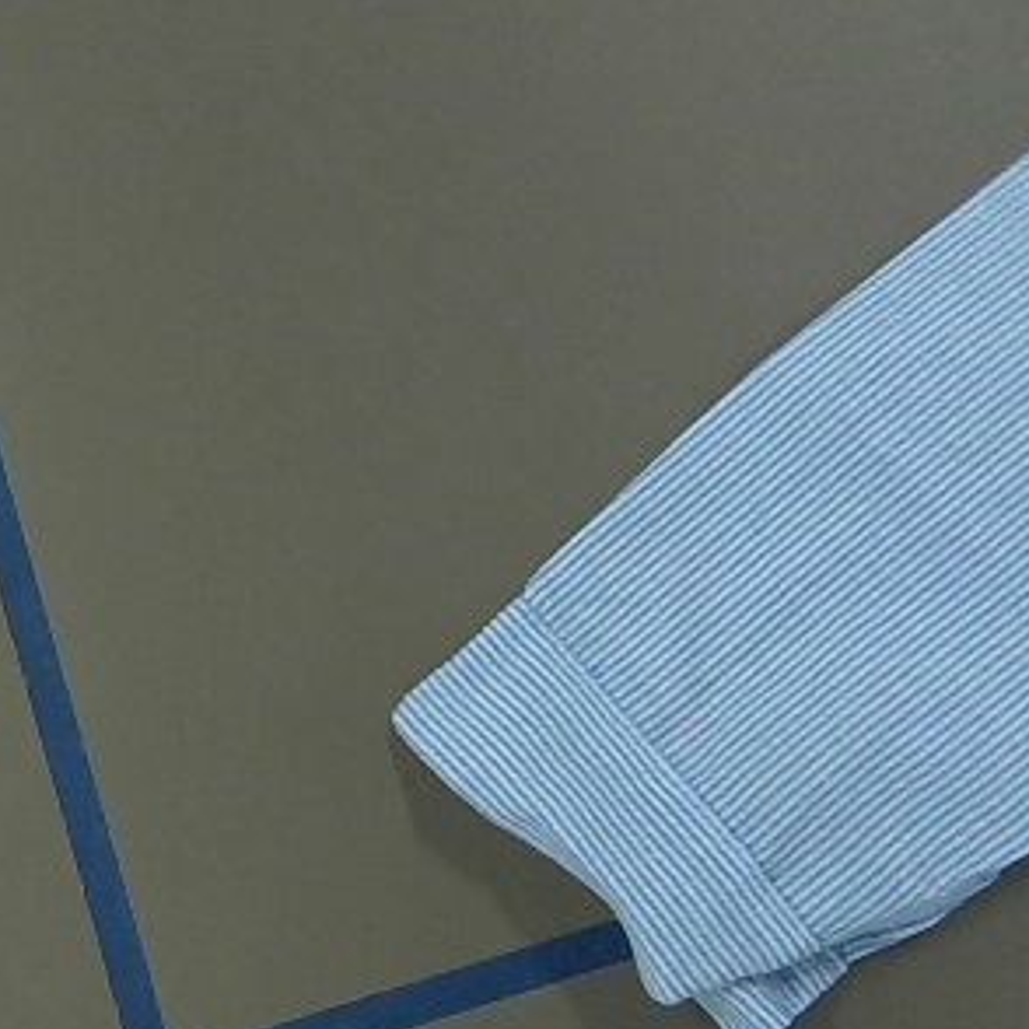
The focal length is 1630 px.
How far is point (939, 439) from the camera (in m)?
0.396
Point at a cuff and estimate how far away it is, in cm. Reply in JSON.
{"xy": [645, 817], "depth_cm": 37.6}
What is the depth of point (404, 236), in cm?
41.6
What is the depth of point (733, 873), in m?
0.371
